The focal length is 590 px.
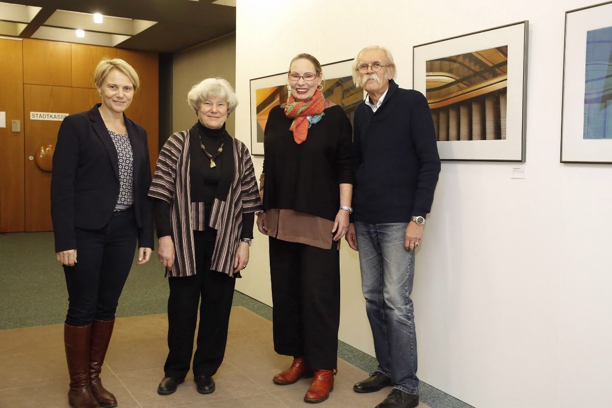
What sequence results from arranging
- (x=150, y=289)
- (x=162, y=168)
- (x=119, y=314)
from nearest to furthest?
(x=162, y=168) < (x=119, y=314) < (x=150, y=289)

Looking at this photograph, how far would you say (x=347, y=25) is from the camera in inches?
157

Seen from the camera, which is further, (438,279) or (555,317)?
(438,279)

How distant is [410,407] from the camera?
3.01m

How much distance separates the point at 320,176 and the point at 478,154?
0.80 m

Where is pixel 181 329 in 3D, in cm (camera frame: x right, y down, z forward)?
(-66, 66, 311)

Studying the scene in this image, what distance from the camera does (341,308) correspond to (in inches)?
162

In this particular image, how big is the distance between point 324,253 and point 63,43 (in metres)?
8.01

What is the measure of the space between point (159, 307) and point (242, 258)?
88.7 inches

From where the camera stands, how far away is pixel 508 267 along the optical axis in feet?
9.37

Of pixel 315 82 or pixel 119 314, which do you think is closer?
pixel 315 82

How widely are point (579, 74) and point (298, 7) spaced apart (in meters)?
2.61

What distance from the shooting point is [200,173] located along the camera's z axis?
9.77 ft

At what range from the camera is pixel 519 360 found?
9.24ft

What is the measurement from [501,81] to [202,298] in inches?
74.3

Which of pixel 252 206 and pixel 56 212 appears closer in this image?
pixel 56 212

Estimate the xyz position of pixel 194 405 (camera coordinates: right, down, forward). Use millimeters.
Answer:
(-569, 1029, 3010)

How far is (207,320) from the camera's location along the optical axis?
10.3 ft

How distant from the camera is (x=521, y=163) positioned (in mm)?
2771

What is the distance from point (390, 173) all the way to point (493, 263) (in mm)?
681

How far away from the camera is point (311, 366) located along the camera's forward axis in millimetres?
3148

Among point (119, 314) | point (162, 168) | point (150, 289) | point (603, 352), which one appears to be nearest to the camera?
point (603, 352)

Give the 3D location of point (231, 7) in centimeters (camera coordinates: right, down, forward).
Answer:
(-88, -231, 693)
